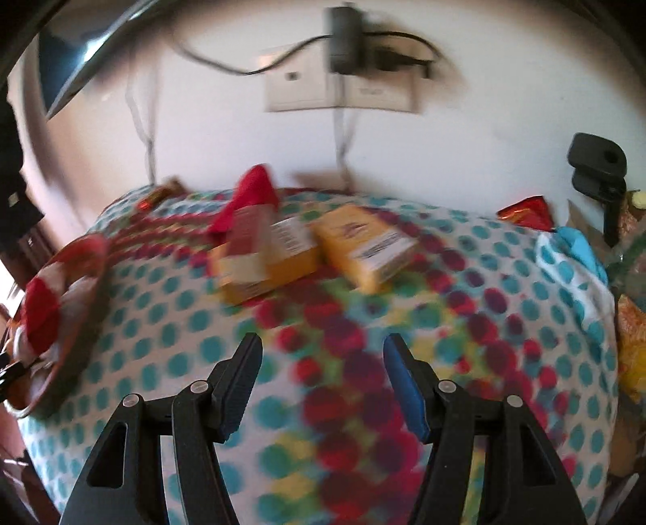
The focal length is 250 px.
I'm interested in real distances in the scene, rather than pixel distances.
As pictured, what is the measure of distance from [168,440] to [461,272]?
11.19 inches

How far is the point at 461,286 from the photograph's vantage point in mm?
197

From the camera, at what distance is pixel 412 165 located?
10.25 inches

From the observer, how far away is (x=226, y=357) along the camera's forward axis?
17.1cm

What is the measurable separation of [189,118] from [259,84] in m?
0.13

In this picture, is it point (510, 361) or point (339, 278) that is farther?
point (339, 278)

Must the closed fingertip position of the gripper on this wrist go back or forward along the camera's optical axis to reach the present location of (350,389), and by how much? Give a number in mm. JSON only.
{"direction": "forward", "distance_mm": 21}

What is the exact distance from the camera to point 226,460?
0.12m

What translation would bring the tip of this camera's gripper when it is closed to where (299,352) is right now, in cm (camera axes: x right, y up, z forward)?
(-1.7, -2.0, 4.3)

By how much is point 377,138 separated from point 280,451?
306 millimetres

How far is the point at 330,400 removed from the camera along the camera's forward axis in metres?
0.15

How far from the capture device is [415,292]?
0.650 feet

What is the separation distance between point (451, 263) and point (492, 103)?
0.609 ft

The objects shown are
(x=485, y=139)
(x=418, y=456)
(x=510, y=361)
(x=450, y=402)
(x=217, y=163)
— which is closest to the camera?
(x=450, y=402)

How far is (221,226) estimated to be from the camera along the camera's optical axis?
23.9 cm

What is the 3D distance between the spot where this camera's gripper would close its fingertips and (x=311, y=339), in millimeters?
52

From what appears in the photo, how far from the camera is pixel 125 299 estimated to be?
0.722 ft

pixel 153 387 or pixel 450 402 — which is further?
pixel 153 387

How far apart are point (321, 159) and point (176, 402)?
297 millimetres

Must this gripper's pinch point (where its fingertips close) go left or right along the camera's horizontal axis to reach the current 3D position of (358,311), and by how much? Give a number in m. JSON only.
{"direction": "right", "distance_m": 0.027}

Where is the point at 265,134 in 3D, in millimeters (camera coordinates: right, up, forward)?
(-74, 180, 279)

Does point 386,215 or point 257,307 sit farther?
point 386,215

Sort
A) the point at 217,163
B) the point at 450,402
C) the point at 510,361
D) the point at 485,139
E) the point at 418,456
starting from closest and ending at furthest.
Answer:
the point at 450,402 → the point at 418,456 → the point at 510,361 → the point at 485,139 → the point at 217,163

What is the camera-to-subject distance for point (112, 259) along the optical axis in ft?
0.91

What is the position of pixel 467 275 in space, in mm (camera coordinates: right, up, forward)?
(135, -1, 204)

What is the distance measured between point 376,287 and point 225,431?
0.16m

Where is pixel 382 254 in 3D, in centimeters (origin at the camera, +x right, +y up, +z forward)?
(4.7, 1.5, 19.0)
